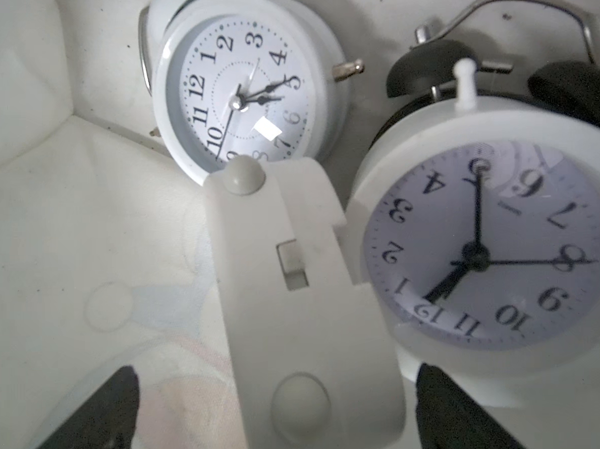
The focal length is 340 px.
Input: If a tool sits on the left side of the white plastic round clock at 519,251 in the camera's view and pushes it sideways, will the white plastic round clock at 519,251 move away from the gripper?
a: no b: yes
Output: b
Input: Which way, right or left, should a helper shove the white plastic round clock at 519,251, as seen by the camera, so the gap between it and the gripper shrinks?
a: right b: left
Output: b
